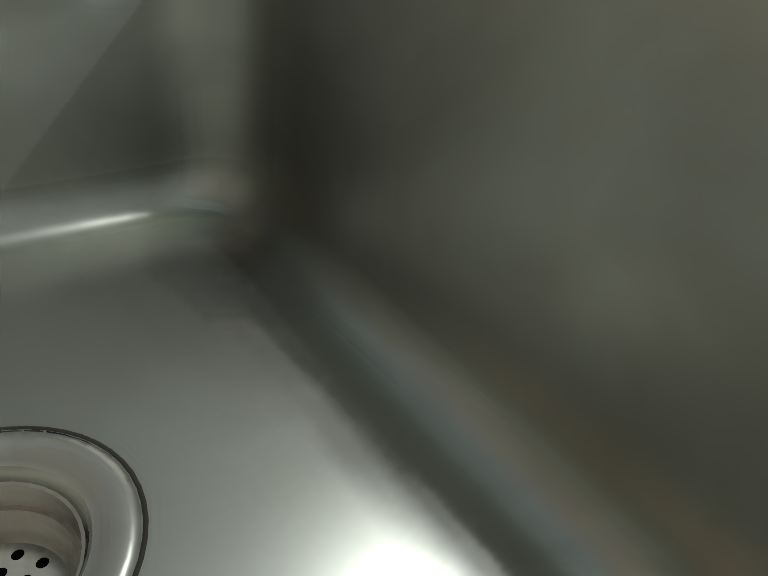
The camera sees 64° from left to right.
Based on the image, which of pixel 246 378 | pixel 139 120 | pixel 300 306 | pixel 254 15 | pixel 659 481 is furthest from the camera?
pixel 139 120

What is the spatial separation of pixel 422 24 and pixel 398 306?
0.12m

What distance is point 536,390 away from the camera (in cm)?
22.5

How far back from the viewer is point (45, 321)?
0.29 meters

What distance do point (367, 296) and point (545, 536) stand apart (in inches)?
5.50

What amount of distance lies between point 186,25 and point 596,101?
0.26 meters

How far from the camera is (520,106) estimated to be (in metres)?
0.20

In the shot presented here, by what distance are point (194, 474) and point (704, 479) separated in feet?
0.56

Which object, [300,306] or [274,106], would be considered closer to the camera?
[300,306]

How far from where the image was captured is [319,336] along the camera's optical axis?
29.7 cm

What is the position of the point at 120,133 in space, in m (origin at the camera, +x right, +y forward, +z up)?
(-0.155, 0.359, 0.091)

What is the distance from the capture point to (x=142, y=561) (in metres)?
0.20

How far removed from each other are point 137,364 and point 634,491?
0.21 metres

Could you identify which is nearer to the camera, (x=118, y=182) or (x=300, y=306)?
(x=300, y=306)

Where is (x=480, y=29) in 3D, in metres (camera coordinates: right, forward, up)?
(0.033, 0.209, 0.088)

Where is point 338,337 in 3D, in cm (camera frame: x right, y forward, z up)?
(-2.2, 29.7, -2.4)

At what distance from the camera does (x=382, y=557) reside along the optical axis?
203 mm

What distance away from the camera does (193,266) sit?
1.118 feet

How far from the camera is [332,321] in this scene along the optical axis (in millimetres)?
307

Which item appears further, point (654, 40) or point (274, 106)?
point (274, 106)

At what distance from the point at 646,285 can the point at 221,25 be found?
0.28 m

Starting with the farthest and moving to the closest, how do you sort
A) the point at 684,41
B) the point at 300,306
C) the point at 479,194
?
the point at 300,306 > the point at 479,194 > the point at 684,41

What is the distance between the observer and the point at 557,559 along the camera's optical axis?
206mm
